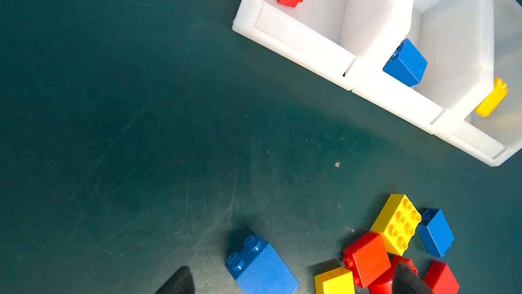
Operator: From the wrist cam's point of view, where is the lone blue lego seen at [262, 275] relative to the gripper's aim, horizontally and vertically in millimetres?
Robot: Left by 21mm, down by 80mm.
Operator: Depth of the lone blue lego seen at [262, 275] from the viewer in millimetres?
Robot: 171mm.
